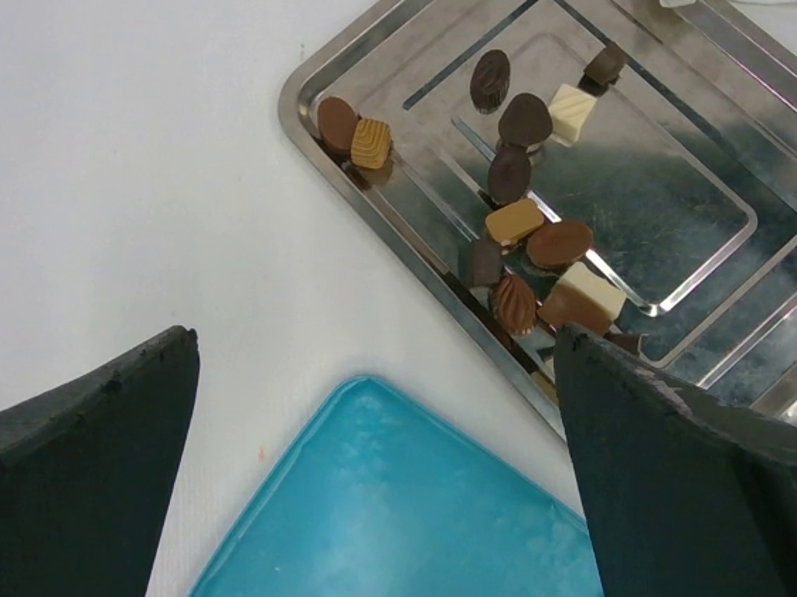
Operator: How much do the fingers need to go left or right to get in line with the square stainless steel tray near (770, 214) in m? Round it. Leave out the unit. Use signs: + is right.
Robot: +0.23
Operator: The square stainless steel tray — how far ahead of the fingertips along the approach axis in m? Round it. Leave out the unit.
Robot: 0.16
